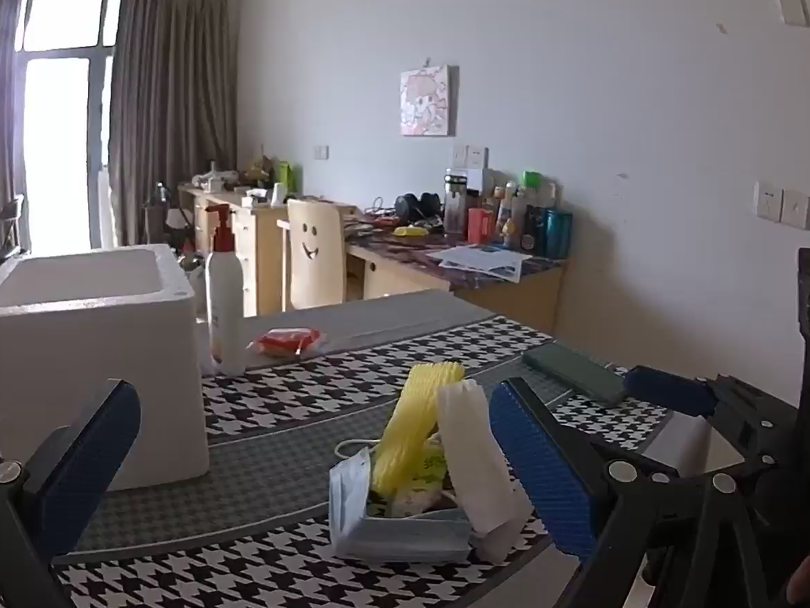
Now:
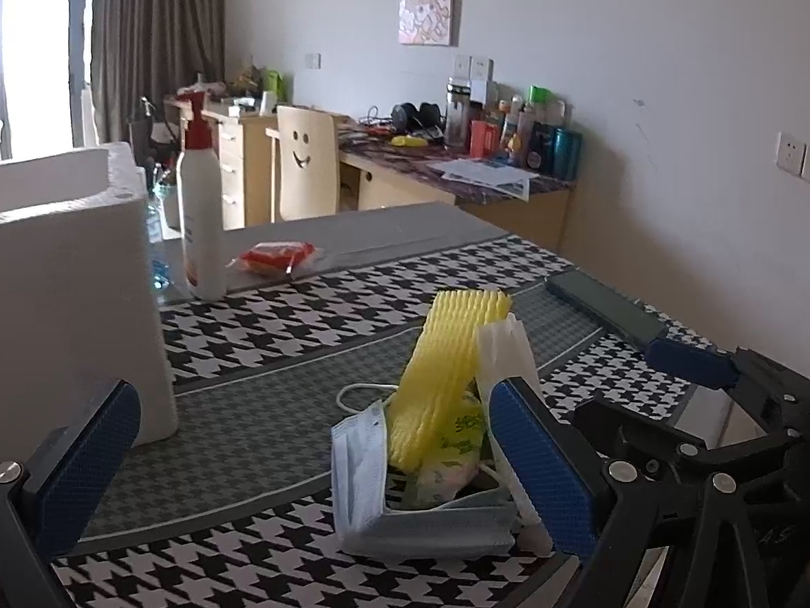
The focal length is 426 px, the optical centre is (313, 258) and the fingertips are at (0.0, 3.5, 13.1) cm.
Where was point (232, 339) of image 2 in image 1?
[251, 406]
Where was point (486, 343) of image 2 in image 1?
[441, 400]
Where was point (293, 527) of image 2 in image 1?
[298, 539]
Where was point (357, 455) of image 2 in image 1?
[348, 487]
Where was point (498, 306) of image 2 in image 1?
[453, 371]
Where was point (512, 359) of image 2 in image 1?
[465, 412]
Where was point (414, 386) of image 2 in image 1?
[392, 435]
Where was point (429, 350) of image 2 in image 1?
[404, 408]
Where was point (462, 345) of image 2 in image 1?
[429, 403]
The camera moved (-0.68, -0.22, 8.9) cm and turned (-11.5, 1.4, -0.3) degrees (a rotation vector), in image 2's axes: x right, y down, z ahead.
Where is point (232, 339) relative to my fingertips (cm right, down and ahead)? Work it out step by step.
In image 1: (251, 406)
Lens distortion: too large to triangulate
Depth by eye ~ 35.5 cm
Right of the camera ~ -7.0 cm
Down from the camera ~ 7.0 cm
From the fingertips = (right, down, depth) - fingertips = (-7.0, 7.0, 35.5) - (0.0, 3.5, 13.1) = (-7.0, 3.5, 22.4) cm
Is that point where the fingertips would close? no
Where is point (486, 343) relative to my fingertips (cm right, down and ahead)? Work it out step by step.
In image 1: (441, 400)
Lens distortion: small
With the camera's turn undone = (441, 400) rotated by (11.5, -1.4, 0.3) degrees = (424, 310)
Disparity in x = 424 - 486 = -62 px
Pixels from centre = 424 - 313 = 111 px
Depth = (focal length * move right - pixels from centre * move ahead) / disparity = (426 * (-0.68) - 111 * 8.9) / (-62) = (-289.68 - 987.9) / (-62) = -1277.58 / (-62) = 20.6 cm
Right of the camera ~ 9.0 cm
Down from the camera ~ 4.4 cm
From the fingertips = (right, down, depth) - fingertips = (9.0, 4.4, 20.6) - (0.0, 3.5, 13.1) = (9.0, 0.9, 7.5) cm
Is that point where the fingertips would close? no
